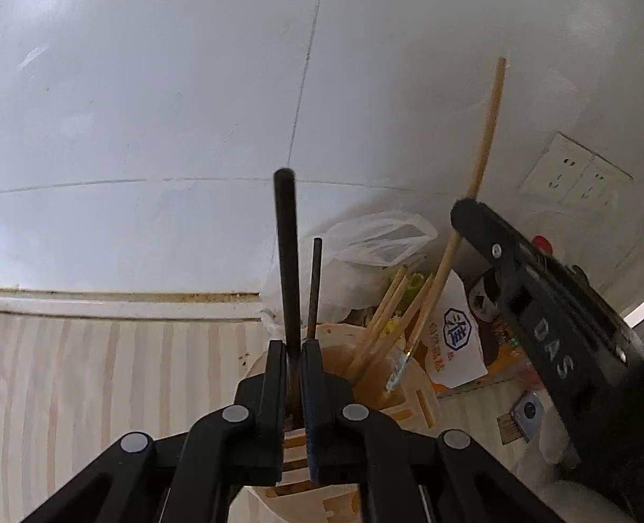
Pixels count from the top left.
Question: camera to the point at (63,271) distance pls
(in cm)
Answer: Approximately 29 centimetres.

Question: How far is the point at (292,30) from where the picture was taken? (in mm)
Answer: Approximately 156 millimetres.

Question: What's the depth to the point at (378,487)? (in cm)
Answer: Approximately 5 centimetres.

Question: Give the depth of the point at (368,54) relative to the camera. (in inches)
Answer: Approximately 7 inches.

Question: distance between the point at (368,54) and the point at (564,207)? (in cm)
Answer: Approximately 33 centimetres.

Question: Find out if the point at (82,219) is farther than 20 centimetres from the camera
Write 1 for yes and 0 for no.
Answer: 1

